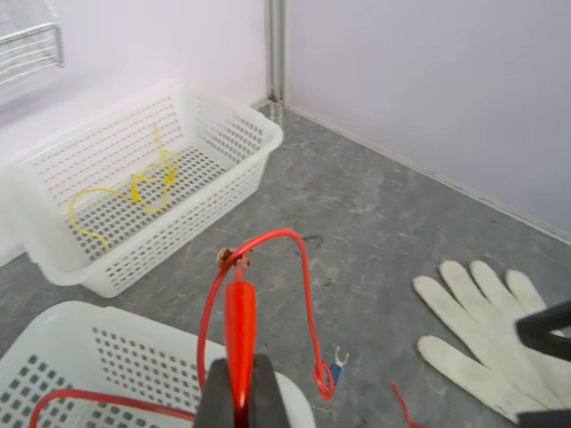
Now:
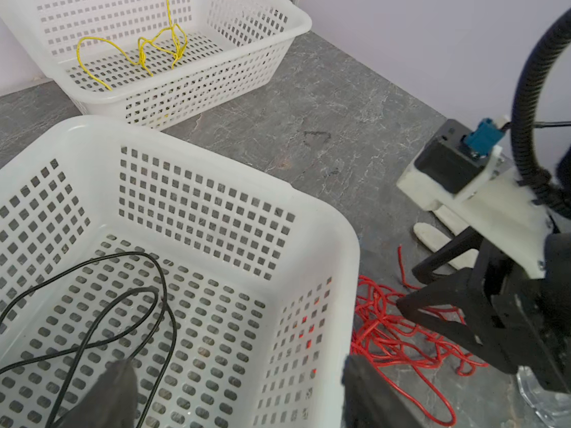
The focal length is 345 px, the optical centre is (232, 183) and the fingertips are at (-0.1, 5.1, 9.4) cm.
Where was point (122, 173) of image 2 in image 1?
[99, 348]
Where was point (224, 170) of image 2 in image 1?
[182, 346]
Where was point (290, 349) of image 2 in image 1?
out of view
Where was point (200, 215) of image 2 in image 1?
[173, 383]
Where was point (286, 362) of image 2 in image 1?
out of view
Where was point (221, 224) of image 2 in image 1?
[193, 392]
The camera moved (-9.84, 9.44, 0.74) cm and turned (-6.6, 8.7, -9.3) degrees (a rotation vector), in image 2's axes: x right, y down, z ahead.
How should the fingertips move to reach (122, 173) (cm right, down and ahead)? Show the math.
Same point in image 1: (99, 348)
Lens distortion: small, but non-square pixels can throw off triangulation
Estimated depth ≈ 32.0 cm
Right of the camera = (x − centre x) × depth / focal length = (122 − 232) × 32.0 / 345 = -10.2 cm
Down from the camera = (y − centre y) × depth / focal length = (173 − 183) × 32.0 / 345 = -0.9 cm
Offset = (right, down, depth) − fingertips = (-10.2, -0.9, 32.0) − (-0.1, 5.1, 9.4) = (-10.1, -6.0, 22.6) cm
Would closing now pinch that exact spot? no
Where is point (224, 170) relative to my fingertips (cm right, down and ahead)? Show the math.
Same point in image 1: (182, 346)
Lens distortion: small, but non-square pixels can throw off triangulation
Estimated depth ≈ 28.5 cm
Right of the camera = (x − centre x) × depth / focal length = (224 − 232) × 28.5 / 345 = -0.7 cm
Down from the camera = (y − centre y) × depth / focal length = (170 − 183) × 28.5 / 345 = -1.1 cm
Offset = (right, down, depth) − fingertips = (-0.7, -1.1, 28.5) − (-0.1, 5.1, 9.4) = (-0.6, -6.2, 19.1) cm
Would closing now pinch that exact spot? no
